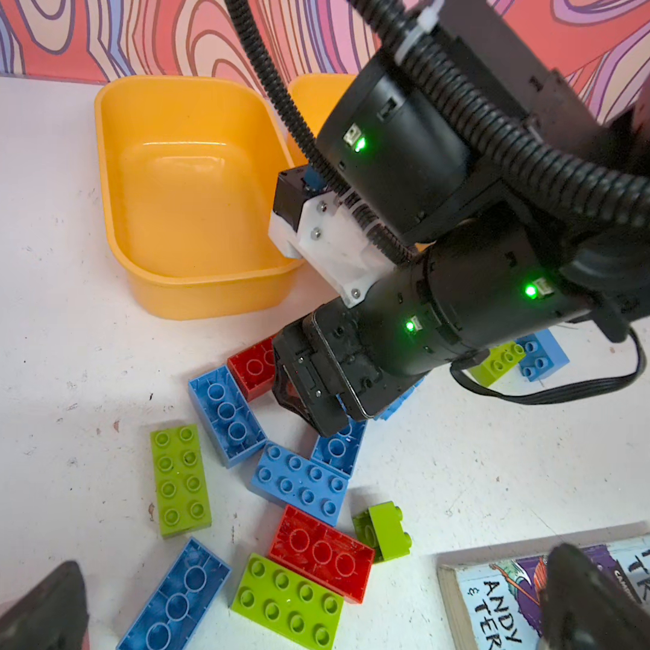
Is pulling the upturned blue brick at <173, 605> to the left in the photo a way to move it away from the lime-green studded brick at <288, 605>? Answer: yes
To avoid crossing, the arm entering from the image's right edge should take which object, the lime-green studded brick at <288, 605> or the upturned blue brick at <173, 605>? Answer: the lime-green studded brick
